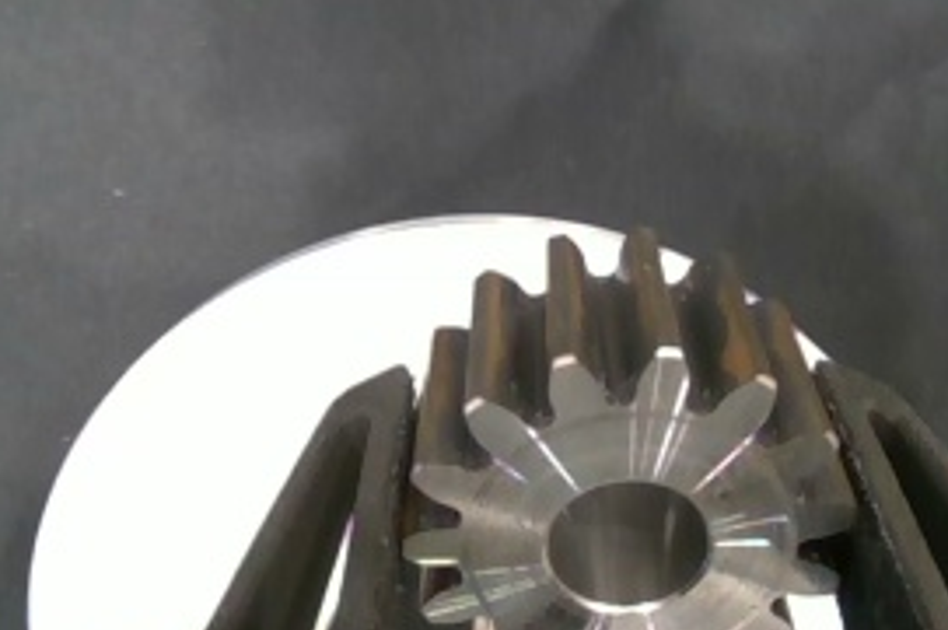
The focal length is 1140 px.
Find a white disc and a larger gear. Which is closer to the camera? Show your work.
White disc: pixel (194, 435), depth ≈ 15.9 cm
Larger gear: pixel (620, 421), depth ≈ 9.9 cm
Depths: 9.9 < 15.9
Closer to the camera: larger gear
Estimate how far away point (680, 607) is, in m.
0.106
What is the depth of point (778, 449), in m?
0.099
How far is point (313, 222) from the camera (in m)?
0.152
